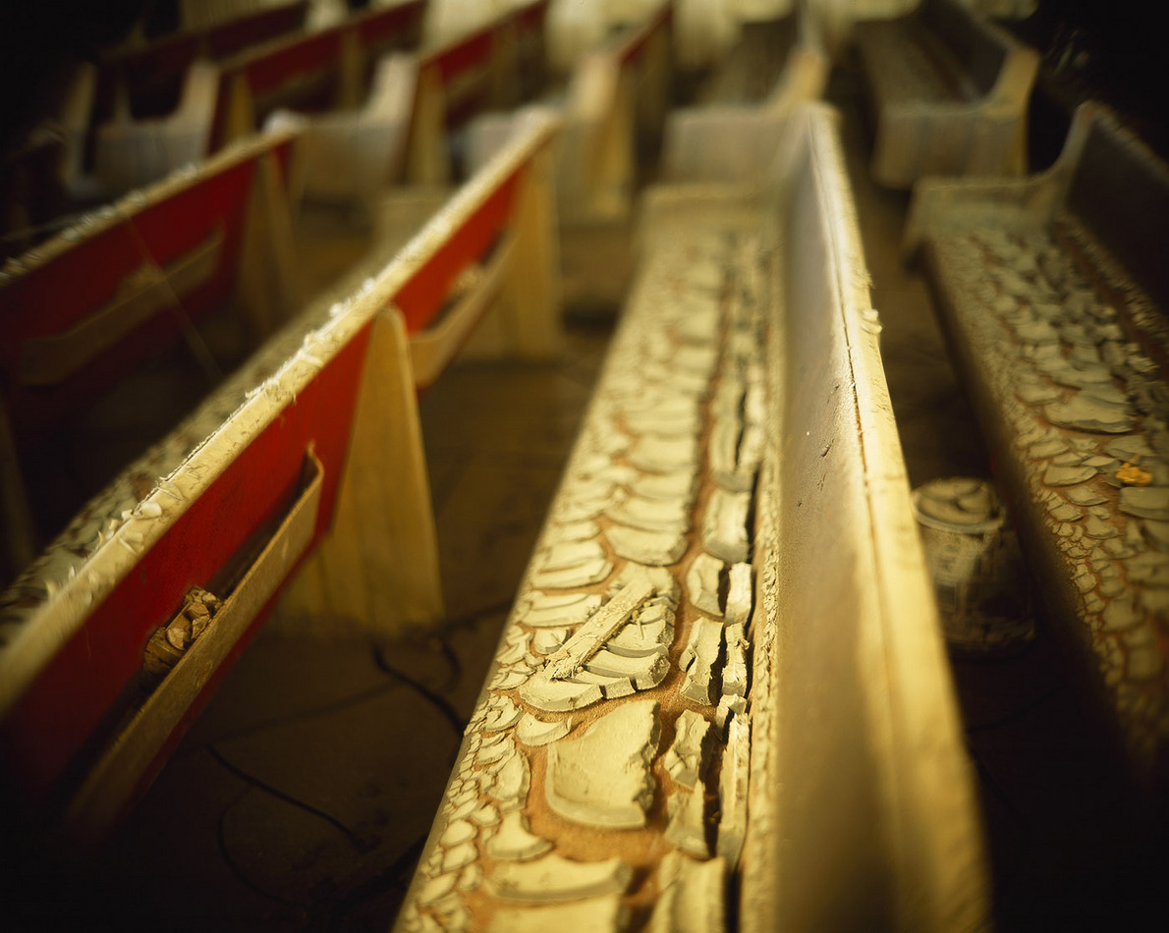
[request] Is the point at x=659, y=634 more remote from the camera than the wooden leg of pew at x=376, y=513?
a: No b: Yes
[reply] a
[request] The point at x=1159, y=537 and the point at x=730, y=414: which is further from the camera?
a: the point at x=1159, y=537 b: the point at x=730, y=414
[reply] b
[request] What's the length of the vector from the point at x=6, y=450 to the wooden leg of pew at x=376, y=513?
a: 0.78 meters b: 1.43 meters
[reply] a
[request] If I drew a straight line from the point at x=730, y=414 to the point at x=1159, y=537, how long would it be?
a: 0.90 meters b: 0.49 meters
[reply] a
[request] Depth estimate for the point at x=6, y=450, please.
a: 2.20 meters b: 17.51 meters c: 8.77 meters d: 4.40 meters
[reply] a
